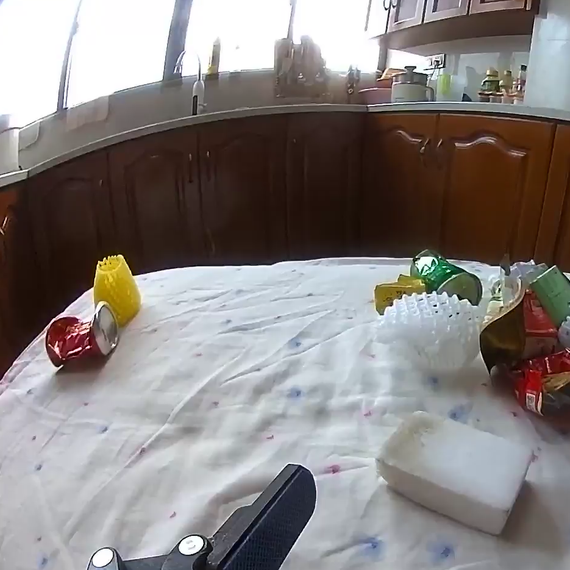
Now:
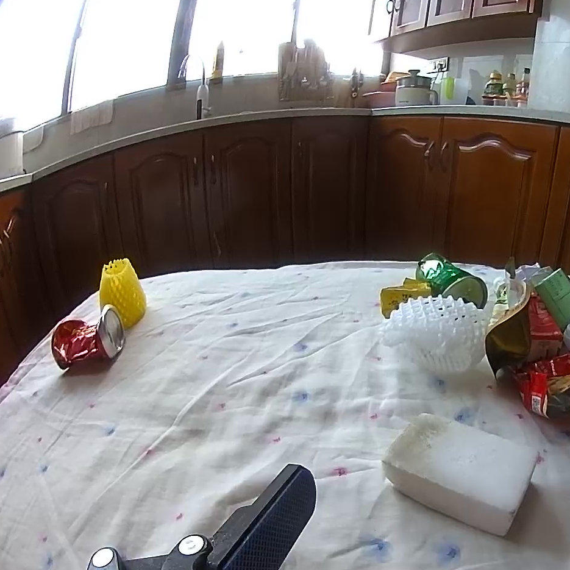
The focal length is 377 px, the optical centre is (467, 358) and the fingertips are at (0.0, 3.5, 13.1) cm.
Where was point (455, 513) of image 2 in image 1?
[450, 511]
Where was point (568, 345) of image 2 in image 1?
[563, 342]
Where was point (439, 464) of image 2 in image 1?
[434, 462]
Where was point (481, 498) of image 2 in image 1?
[476, 496]
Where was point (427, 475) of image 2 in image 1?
[421, 473]
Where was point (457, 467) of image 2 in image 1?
[451, 465]
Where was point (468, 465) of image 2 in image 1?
[463, 464]
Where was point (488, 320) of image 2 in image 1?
[482, 317]
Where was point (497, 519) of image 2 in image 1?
[492, 517]
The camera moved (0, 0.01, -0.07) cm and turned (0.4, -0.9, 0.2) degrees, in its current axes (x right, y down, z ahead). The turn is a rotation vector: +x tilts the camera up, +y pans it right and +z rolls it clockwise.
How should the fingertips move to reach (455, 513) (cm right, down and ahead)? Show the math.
Match in image 1: (450, 511)
Lens distortion: small
Corrected for the turn = (450, 511) rotated by (-0.4, 0.9, -0.2) degrees = (456, 514)
Shift in x = 456 - 455 = 1 px, too small to triangulate
Depth ≈ 19.4 cm
Right of the camera ≈ -0.7 cm
Down from the camera ≈ 8.5 cm
Offset = (right, down, depth) - fingertips = (-0.7, 8.5, 19.4) - (0.0, 3.5, 13.1) = (-0.7, 5.0, 6.3) cm
Is that point where the fingertips would close? no
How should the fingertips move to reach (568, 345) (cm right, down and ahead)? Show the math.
Match in image 1: (563, 342)
Lens distortion: small
Corrected for the turn = (563, 342) rotated by (-0.4, 0.9, -0.2) degrees = (569, 344)
Shift in x = 569 - 568 = 1 px, too small to triangulate
Depth ≈ 31.0 cm
Right of the camera ≈ 8.5 cm
Down from the camera ≈ -1.1 cm
Offset = (right, down, depth) - fingertips = (8.5, -1.1, 31.0) - (0.0, 3.5, 13.1) = (8.5, -4.6, 17.9) cm
Is that point where the fingertips would close? no
